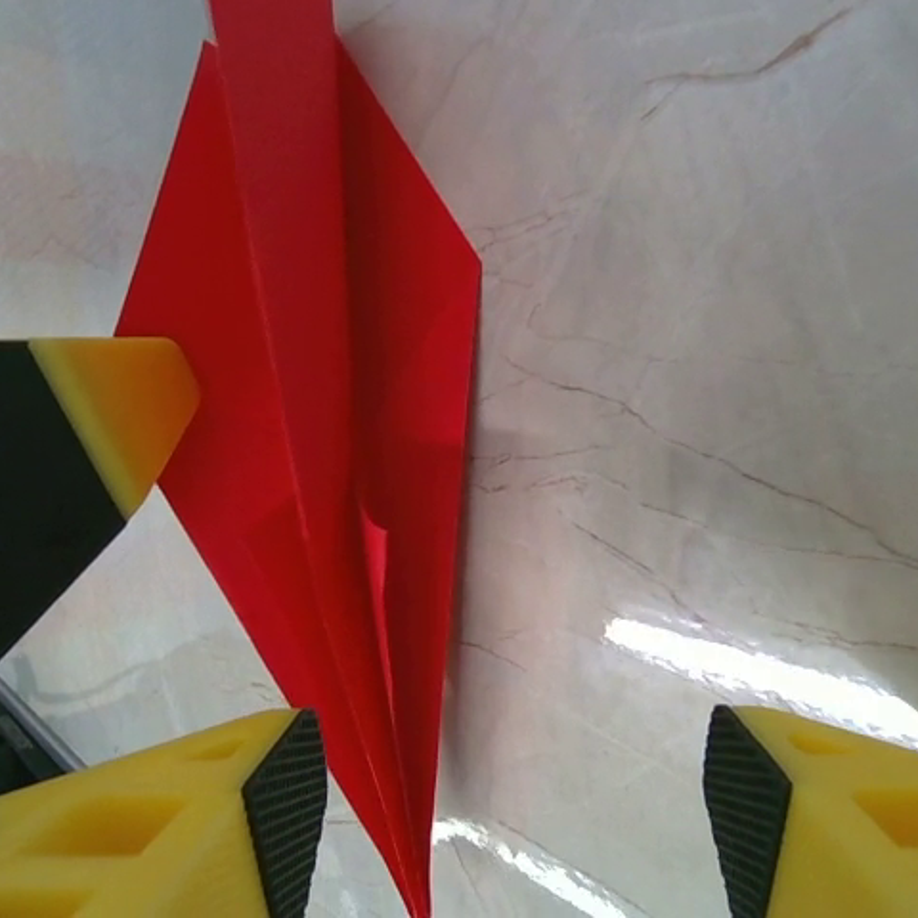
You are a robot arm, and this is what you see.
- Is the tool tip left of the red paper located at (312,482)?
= no
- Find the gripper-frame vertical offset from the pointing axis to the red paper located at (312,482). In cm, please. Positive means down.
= -0.6
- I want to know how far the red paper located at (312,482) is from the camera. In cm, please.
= 14.3
